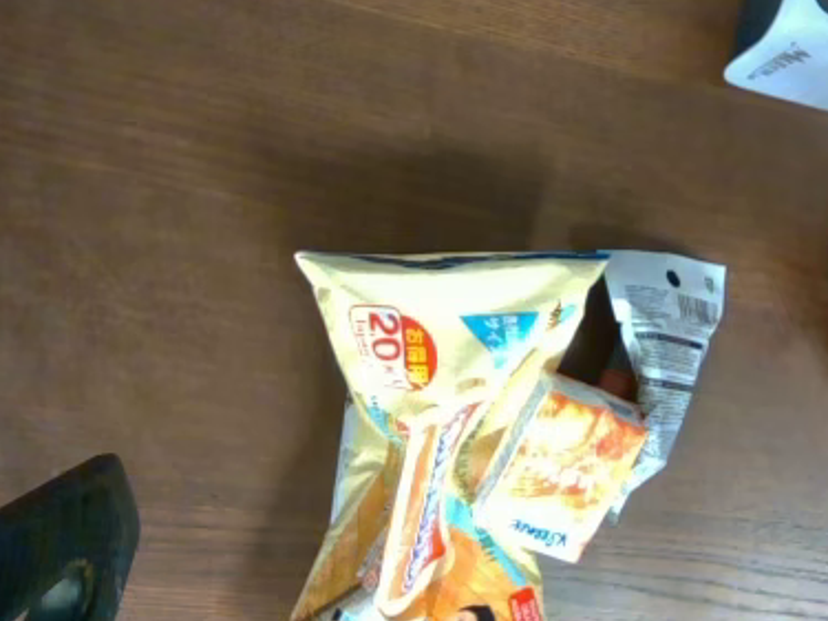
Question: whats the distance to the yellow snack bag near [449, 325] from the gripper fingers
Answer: 7.5 inches from the fingertips.

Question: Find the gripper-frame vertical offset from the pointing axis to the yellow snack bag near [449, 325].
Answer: Move 3.3 inches down.

